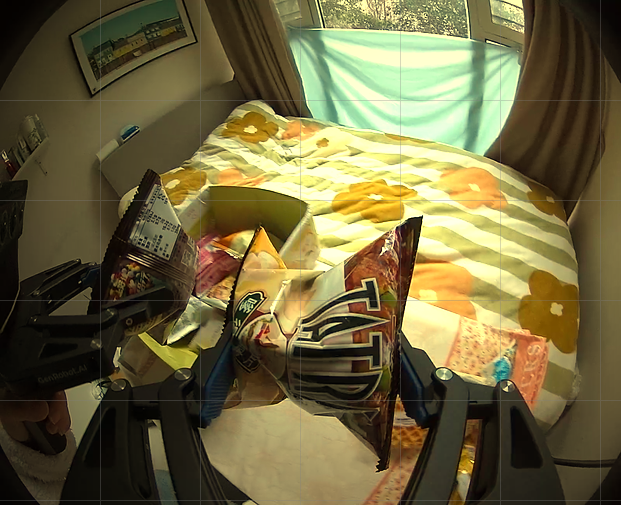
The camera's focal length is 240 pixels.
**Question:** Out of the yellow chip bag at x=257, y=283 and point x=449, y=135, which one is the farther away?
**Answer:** point x=449, y=135

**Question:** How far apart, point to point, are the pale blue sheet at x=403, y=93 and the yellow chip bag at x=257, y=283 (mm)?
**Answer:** 1310

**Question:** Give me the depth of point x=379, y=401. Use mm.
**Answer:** 77

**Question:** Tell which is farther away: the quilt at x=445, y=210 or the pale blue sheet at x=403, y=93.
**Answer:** pale blue sheet

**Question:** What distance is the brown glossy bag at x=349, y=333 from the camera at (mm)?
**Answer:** 80

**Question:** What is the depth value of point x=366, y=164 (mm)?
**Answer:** 845

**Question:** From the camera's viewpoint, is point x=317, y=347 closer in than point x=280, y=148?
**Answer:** Yes

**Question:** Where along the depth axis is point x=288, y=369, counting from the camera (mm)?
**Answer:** 83

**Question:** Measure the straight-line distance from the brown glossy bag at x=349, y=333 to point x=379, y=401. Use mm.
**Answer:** 31

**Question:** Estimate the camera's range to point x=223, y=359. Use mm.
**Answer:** 88

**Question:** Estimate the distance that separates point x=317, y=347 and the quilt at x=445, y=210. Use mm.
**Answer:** 721

